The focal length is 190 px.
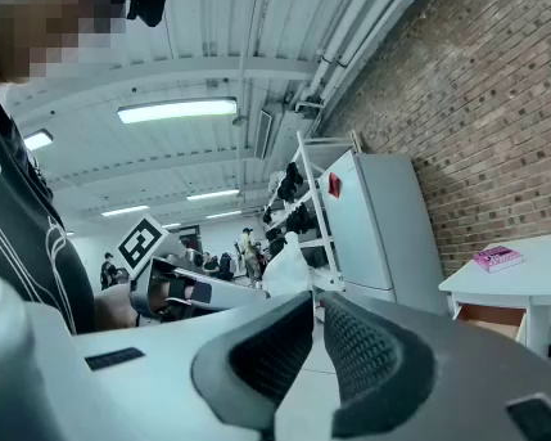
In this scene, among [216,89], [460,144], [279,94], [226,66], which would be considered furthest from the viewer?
[279,94]

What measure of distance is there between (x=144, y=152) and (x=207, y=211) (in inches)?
79.15

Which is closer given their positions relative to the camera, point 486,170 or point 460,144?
point 486,170

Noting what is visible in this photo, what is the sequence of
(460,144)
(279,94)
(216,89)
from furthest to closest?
(279,94) > (216,89) > (460,144)

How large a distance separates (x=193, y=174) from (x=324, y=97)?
132.01 inches

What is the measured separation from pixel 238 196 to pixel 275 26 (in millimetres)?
3720

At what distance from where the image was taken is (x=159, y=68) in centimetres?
153.4

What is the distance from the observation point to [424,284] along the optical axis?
106.8 cm

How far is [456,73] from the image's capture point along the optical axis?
0.686 metres

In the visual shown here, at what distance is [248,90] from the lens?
2.229 m

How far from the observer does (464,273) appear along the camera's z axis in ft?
2.079

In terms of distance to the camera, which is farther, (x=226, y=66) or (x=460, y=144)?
(x=226, y=66)

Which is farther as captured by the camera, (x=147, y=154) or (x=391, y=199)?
(x=147, y=154)

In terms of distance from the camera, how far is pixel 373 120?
158.4cm

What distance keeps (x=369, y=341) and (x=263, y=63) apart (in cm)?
239.6

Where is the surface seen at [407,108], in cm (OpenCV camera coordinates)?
(104.1, -89.3, 116.3)

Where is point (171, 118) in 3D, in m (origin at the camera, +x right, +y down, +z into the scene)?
(-1.586, -1.421, 2.544)

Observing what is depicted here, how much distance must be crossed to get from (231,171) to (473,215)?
14.309ft

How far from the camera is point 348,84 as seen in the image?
1.789 metres

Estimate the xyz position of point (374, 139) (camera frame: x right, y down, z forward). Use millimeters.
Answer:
(959, -793, 1633)

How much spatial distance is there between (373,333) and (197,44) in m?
2.387

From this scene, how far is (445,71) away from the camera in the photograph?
2.480 feet

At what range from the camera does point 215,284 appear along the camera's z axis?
20.0cm
